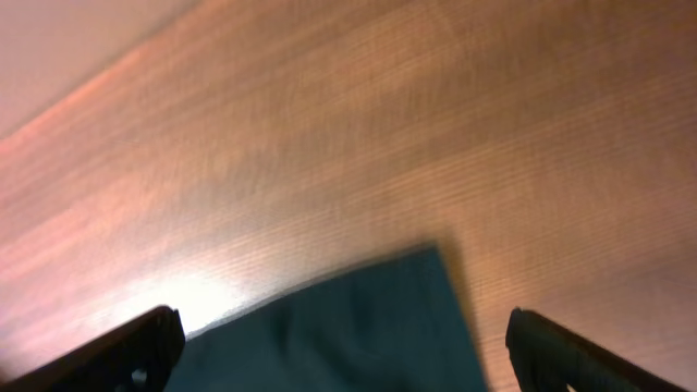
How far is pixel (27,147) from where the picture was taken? Roughly 371 mm.
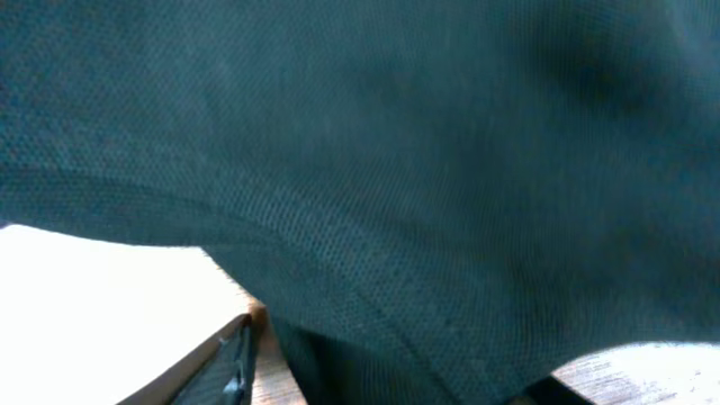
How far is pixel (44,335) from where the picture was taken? Roughly 93 mm.
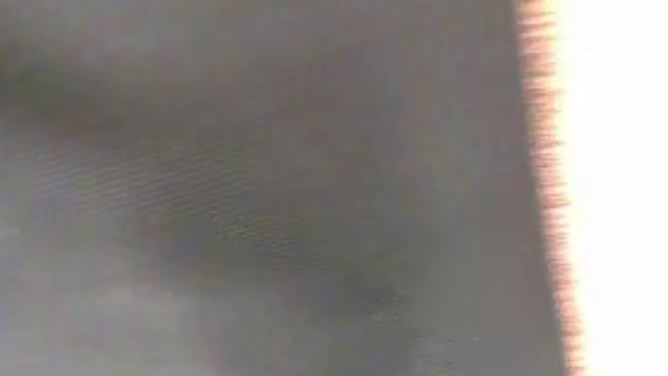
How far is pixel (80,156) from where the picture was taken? Roughly 145 mm.
